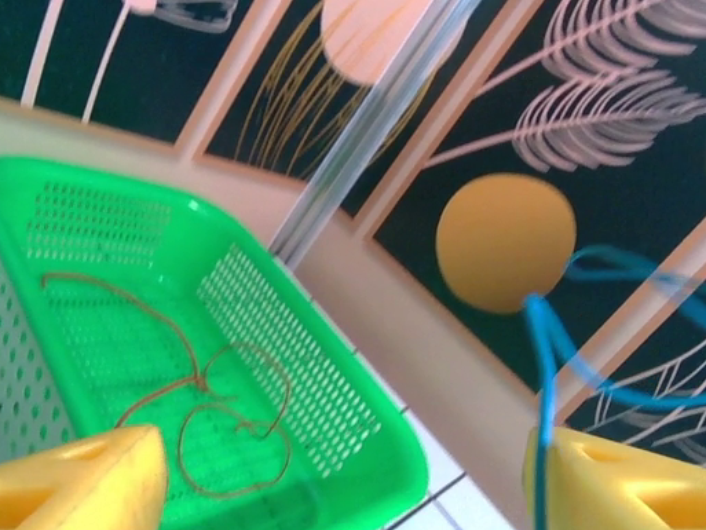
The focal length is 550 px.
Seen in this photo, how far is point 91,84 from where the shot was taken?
1.628 feet

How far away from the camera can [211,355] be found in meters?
0.520

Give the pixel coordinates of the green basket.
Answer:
(354, 402)

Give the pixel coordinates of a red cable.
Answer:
(223,409)

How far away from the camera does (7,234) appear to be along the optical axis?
340 millimetres

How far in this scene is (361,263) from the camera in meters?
0.811

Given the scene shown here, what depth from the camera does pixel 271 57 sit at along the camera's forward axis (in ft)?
2.012

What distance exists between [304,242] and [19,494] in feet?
2.587

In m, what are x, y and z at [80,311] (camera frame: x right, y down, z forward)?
(-0.236, 0.041, 0.464)

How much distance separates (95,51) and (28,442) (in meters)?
0.345

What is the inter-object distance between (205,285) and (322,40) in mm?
325

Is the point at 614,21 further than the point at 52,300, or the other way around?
the point at 614,21

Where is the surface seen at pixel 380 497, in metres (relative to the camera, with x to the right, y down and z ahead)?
(0.018, 0.157, 0.369)

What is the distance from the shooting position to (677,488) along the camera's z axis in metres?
0.072

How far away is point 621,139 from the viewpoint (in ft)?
2.064

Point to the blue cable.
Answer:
[544, 375]

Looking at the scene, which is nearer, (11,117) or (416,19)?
(11,117)

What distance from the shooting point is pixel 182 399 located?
0.454 meters

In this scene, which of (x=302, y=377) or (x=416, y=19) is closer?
(x=302, y=377)

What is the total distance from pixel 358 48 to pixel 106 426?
573 millimetres
